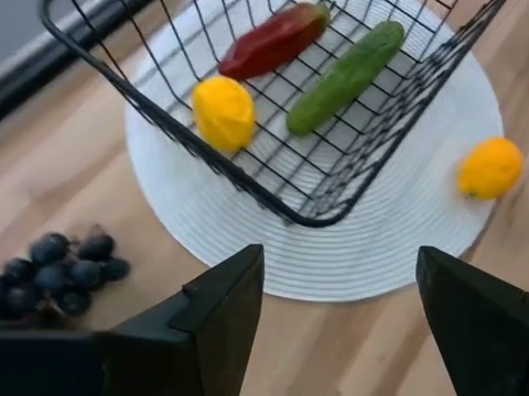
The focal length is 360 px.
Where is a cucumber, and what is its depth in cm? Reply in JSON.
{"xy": [345, 77], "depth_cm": 32.7}
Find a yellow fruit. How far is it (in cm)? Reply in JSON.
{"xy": [223, 113], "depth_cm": 29.2}
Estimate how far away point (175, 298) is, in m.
0.071
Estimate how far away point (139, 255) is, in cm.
29.0
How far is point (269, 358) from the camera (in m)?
0.282
